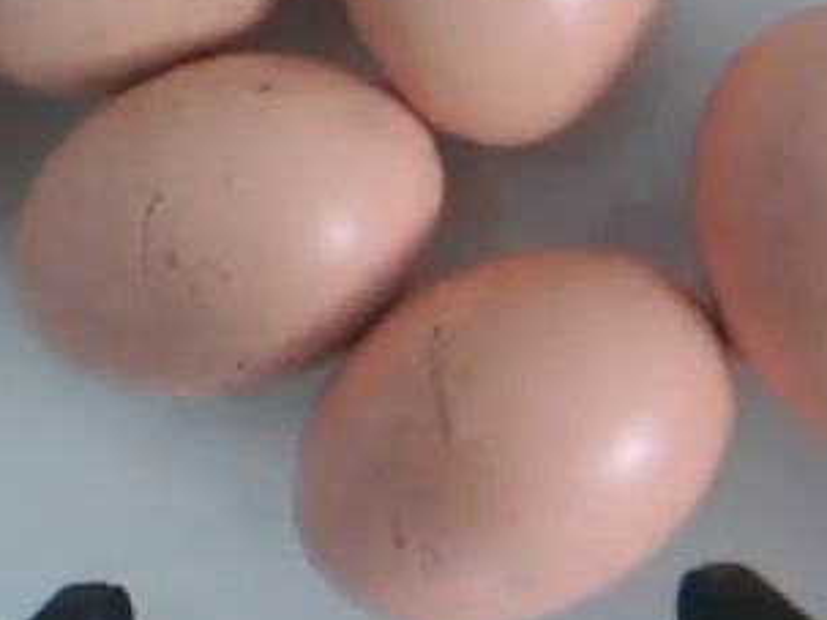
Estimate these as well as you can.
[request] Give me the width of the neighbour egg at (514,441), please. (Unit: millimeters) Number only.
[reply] 55
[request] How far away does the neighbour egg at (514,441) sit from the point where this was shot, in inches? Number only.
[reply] 5.8
